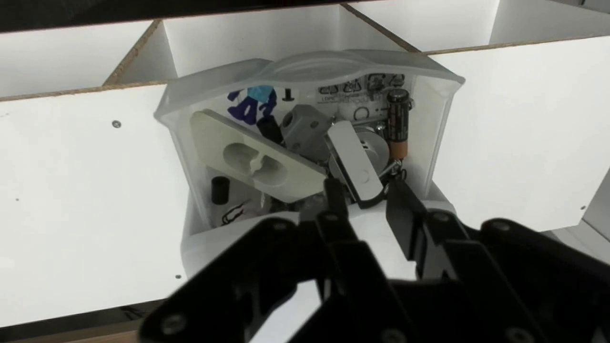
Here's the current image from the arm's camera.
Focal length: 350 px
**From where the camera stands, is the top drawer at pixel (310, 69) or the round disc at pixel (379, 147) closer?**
The closer one is the top drawer.

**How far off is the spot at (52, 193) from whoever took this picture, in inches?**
About 14.1 inches from the camera.

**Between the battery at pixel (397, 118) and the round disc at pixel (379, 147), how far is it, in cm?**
Approximately 2.5 centimeters.

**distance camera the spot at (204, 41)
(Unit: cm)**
It's roughly 58.0 centimeters from the lens.

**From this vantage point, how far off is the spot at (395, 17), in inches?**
The depth is 23.9 inches.

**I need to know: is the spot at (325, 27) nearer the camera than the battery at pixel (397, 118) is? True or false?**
False

